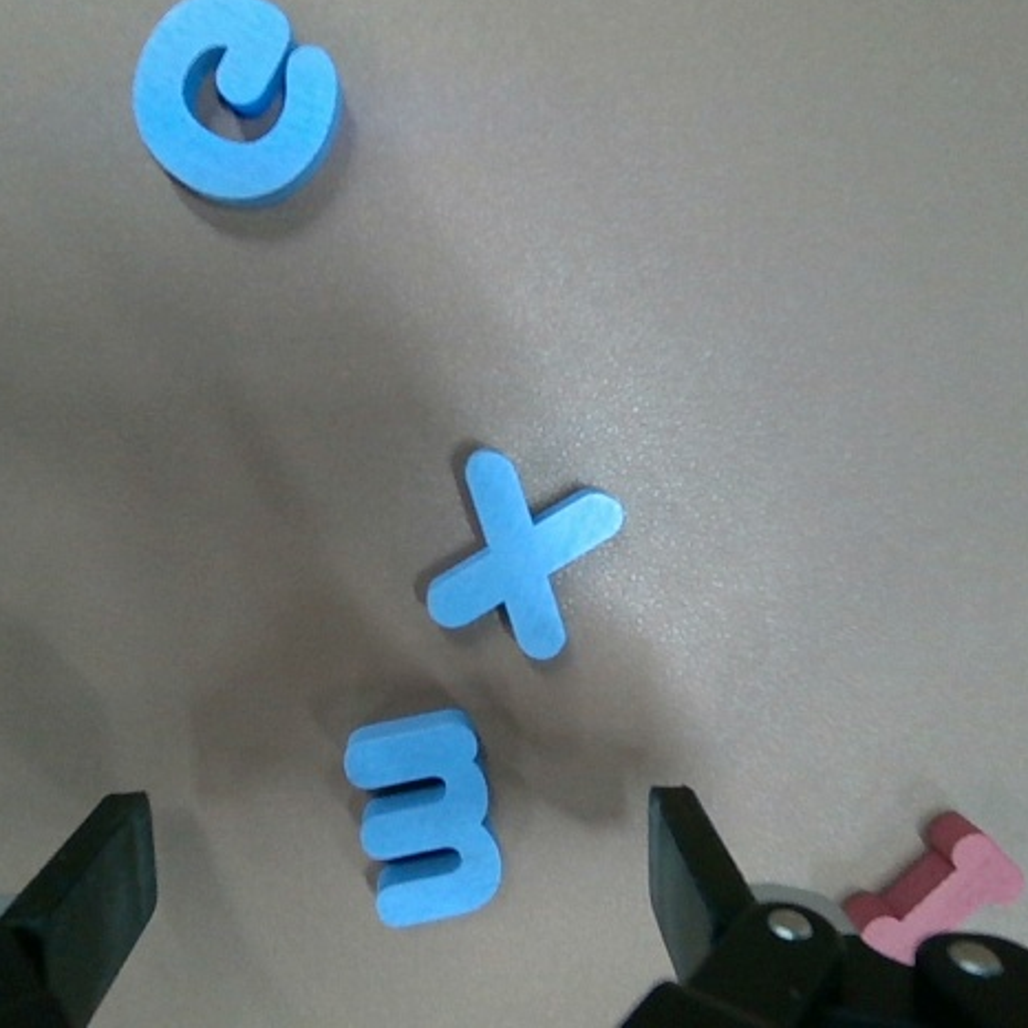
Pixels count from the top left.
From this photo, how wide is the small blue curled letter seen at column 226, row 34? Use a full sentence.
The estimated width of the small blue curled letter seen at column 226, row 34 is 33 millimetres.
